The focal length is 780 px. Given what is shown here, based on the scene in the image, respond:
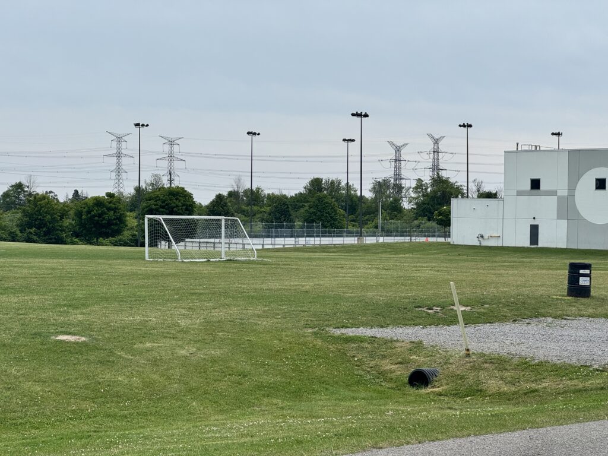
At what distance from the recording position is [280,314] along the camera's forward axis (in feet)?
69.7

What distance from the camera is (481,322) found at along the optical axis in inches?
819

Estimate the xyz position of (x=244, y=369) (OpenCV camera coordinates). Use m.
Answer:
(-1.17, 2.81, 15.41)

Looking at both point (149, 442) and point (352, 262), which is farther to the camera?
point (352, 262)

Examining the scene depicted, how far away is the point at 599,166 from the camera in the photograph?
219 feet

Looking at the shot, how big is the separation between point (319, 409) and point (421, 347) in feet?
16.5

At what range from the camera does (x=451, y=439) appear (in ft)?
28.8

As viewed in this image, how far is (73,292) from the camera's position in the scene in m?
24.1

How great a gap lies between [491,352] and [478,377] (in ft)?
5.48

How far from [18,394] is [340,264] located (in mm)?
31094

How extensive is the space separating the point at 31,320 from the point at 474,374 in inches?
399

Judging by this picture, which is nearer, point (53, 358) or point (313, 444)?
point (313, 444)

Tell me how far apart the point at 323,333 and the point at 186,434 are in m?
8.52

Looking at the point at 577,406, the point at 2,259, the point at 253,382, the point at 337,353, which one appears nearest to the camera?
the point at 577,406

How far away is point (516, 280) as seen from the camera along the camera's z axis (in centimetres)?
3256

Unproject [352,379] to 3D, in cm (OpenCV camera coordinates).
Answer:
(97, 303, 1560)

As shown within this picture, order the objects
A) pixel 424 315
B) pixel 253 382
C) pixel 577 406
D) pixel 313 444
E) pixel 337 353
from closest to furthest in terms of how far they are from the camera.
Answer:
1. pixel 313 444
2. pixel 577 406
3. pixel 253 382
4. pixel 337 353
5. pixel 424 315

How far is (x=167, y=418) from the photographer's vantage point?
12250mm

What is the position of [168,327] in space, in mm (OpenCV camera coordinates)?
(-3208, 2362, 18469)

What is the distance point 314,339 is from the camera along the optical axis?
60.0 feet

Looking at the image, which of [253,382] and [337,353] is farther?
[337,353]

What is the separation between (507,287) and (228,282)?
1054 centimetres

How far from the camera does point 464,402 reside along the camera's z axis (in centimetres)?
1350
